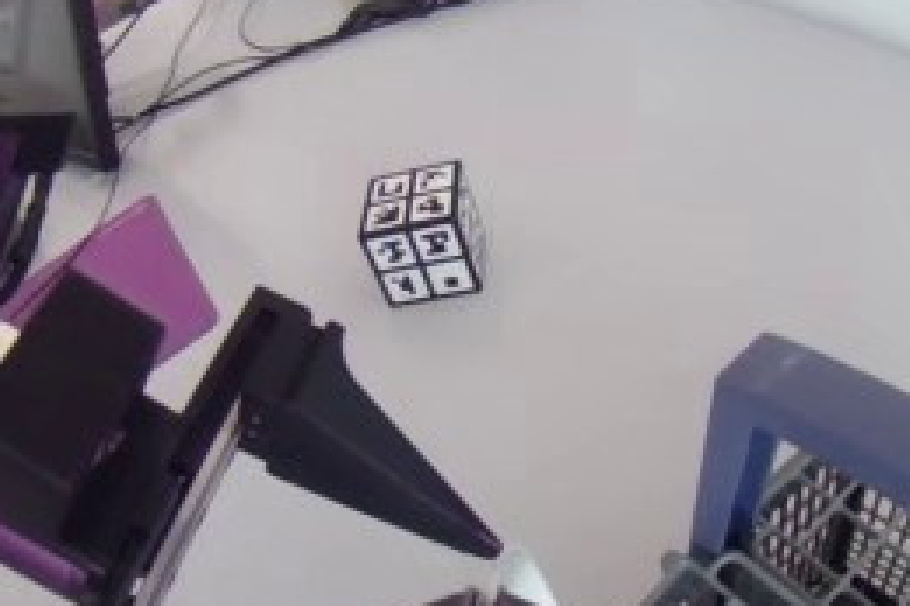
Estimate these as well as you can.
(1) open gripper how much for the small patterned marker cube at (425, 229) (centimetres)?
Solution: I'd put it at 6.8 centimetres.
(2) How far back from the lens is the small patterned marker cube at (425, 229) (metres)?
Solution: 0.449 metres or so.
